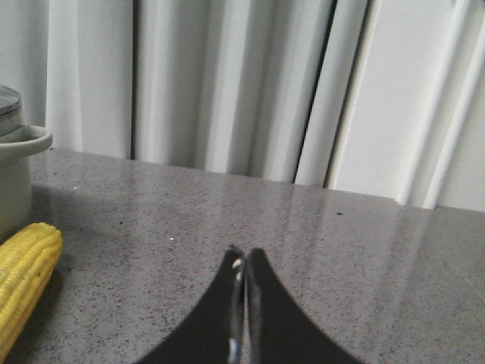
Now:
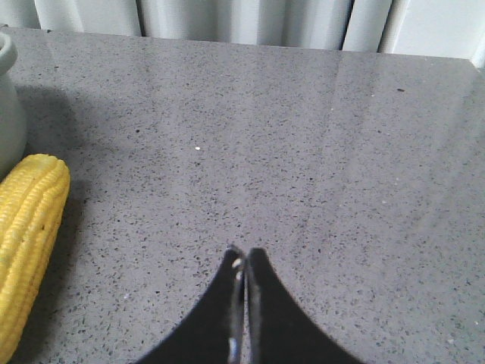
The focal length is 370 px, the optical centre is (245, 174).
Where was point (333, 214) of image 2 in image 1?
hidden
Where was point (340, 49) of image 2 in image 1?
[292, 183]
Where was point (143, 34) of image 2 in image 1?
[133, 158]
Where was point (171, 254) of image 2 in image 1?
[142, 313]
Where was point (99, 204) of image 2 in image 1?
[82, 272]
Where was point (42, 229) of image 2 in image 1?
[38, 275]
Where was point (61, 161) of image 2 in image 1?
[59, 231]
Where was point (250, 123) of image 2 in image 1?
[217, 224]
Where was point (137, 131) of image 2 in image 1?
[120, 223]
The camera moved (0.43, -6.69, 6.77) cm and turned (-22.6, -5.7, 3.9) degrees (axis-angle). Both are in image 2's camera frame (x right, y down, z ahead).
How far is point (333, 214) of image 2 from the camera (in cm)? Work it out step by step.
Same point in image 1: hidden, so can't triangulate
Estimated depth: about 30.2 cm
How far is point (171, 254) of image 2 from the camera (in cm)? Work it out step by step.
Same point in image 1: (142, 313)
Lens distortion: small
Without the rotation = (142, 313) rotated by (22.6, 5.7, -3.9) degrees = (191, 165)
Shift in y = 165 - 254 = -89 px
Pixels from centre = 165 - 174 = -9 px
Depth = (focal length * move down - pixels from centre * move ahead) / shift = (370 * (-6.69) - (-9) * 6.77) / (-89) = (-2475.3 - (-60.93)) / (-89) = -2414.37 / (-89) = 27.1 cm
